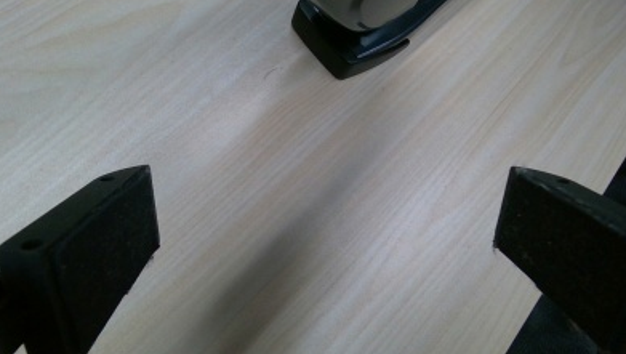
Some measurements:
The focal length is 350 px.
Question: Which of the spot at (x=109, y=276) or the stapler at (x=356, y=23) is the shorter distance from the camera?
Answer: spot at (x=109, y=276)

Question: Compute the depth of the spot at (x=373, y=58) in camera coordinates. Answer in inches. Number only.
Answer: 7.2

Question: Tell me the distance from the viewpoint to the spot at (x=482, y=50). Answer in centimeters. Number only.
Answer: 21.4

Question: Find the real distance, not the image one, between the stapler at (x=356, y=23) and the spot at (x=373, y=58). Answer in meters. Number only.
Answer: 0.055

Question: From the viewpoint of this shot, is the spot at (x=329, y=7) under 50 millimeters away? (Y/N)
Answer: N

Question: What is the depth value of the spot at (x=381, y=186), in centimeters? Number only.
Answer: 17.6

